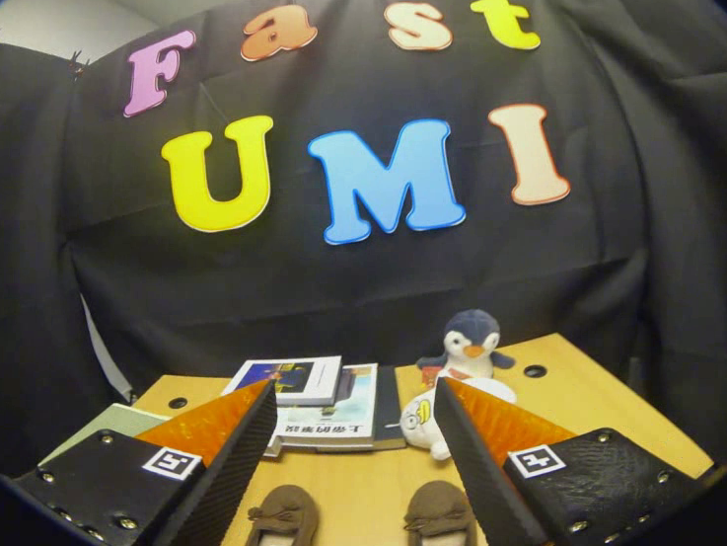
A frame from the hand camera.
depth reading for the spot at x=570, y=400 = 0.481 m.
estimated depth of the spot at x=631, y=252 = 0.615 m.
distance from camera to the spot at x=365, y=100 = 0.600 m.
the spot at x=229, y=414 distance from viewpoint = 0.108 m.
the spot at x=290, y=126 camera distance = 0.628 m.
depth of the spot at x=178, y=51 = 0.558 m.
